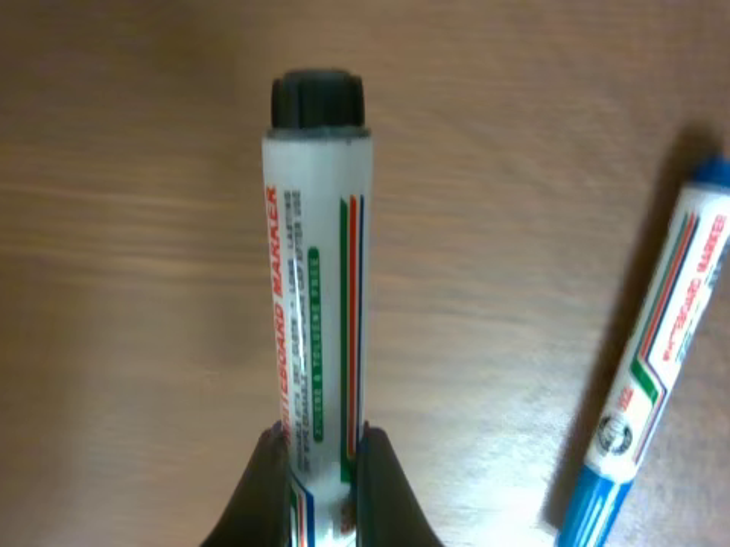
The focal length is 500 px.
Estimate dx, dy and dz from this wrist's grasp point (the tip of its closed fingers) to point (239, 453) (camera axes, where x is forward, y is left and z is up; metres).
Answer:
(0.087, 0.039, -0.033)

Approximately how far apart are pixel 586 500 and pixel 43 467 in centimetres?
20.1

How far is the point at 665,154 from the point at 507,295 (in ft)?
0.200

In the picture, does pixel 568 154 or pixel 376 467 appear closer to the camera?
pixel 376 467

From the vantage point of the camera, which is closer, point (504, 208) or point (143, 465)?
point (504, 208)

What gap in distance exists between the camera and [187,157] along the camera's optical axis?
153 millimetres

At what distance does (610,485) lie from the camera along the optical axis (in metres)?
0.164

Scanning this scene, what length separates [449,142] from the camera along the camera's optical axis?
5.94 inches

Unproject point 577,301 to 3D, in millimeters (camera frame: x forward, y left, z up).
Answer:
(163, -68, -9)

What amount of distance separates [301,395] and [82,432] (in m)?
0.149

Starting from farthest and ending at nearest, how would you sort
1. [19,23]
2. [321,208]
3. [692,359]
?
[692,359] → [19,23] → [321,208]

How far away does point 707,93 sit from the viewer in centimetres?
14.6

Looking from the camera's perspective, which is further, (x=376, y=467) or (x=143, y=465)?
(x=143, y=465)

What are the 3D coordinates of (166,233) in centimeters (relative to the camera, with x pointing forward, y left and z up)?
(16.0, 6.6, 1.3)

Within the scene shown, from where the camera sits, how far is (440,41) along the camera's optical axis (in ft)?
0.472

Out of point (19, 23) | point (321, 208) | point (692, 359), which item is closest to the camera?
point (321, 208)

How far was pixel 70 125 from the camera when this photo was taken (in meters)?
0.151

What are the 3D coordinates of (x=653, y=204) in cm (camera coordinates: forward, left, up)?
(15.5, -8.6, 2.1)

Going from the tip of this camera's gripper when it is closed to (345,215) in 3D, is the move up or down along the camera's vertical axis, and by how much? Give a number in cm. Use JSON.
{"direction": "up", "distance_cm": 4.3}

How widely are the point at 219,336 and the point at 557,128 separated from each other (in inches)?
4.99

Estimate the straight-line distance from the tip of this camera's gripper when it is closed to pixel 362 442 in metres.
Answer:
0.015

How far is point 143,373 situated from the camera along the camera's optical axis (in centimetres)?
17.4

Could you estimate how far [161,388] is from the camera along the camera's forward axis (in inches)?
6.89

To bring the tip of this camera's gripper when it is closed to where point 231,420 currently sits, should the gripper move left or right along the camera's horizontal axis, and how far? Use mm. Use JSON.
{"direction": "left", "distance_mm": 41}

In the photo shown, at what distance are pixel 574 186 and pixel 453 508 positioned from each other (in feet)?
0.397

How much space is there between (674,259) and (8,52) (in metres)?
0.211

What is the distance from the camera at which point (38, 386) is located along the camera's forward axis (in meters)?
0.176
